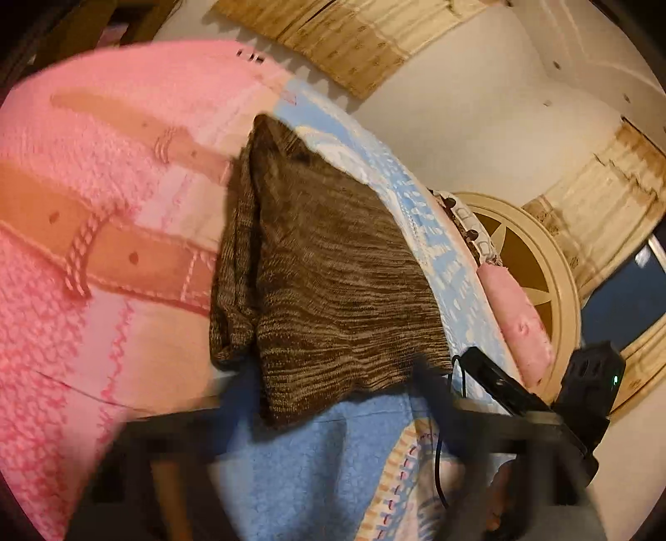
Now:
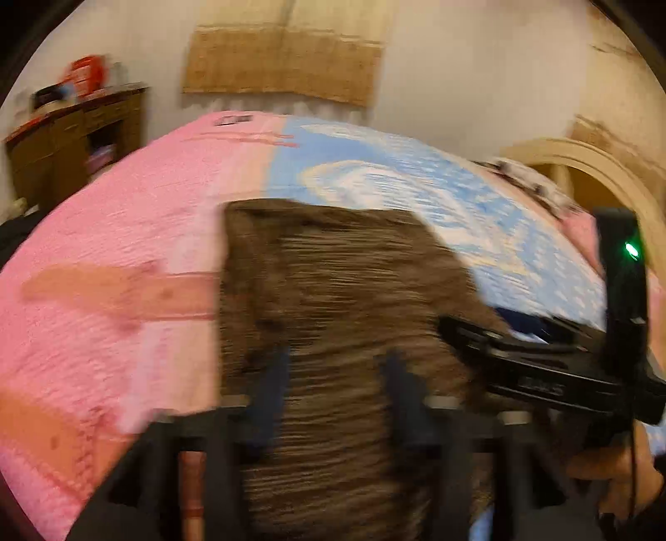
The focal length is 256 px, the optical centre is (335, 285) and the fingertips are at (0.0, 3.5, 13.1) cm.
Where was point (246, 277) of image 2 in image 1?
[260, 172]
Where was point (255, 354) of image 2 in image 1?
[255, 229]
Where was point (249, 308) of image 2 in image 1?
[259, 189]
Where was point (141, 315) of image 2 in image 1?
[173, 158]
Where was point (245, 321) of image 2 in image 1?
[252, 199]
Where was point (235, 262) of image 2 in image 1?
[252, 159]
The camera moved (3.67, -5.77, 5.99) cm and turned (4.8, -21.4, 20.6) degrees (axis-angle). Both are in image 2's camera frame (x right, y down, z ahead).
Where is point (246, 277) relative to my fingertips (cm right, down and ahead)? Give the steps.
In image 1: (260, 172)
Lens distortion: too large to triangulate
Depth by eye ≈ 14.3 cm
Right of the camera ≈ -5.2 cm
Down from the camera ≈ -0.5 cm
From the fingertips = (right, down, depth) − fingertips = (-5.2, -0.5, 14.3) − (0.0, 3.5, 13.1) = (-5.2, -4.0, 1.2) cm
Between the fingers? no
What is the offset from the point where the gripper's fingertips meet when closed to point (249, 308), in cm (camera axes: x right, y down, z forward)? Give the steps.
In image 1: (259, 189)
Lens distortion: too large to triangulate
Depth by eye ≈ 13.2 cm
Right of the camera ≈ -4.6 cm
Down from the camera ≈ 1.2 cm
From the fingertips = (right, down, depth) − fingertips = (-4.6, 1.2, 13.2) − (0.0, 3.5, 13.1) = (-4.6, -2.3, 0.1) cm
Between the fingers? no
